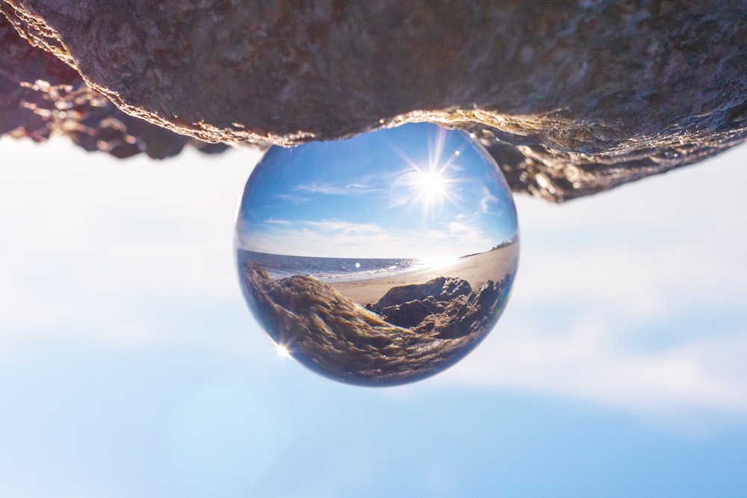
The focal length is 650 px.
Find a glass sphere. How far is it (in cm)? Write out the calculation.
Pixel: (378, 251)
Endpoints: (239, 272), (517, 231)
Apparent size = sqrt((517 - 239)^2 + (272 - 231)^2) = 281 px
True size: about 7.9 cm
Depth = focal length * true size / apparent size = 650 * 7.9 / 281 = 18.3 cm
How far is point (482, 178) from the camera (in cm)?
19.1
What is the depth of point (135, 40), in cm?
14.6
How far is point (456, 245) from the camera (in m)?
0.180
